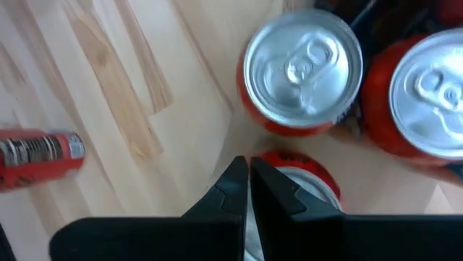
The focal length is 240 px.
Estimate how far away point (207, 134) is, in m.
0.289
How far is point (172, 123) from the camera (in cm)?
29.6
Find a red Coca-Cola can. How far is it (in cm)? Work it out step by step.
Position in the image: (412, 89)
Edges: (411, 38), (411, 162)
Apparent size = 162 - 38 = 124 px
Actual size ≈ 5.8 cm
Depth = focal length × actual size / apparent size = 240 × 5.8 / 124 = 11.2 cm
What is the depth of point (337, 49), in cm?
10.8
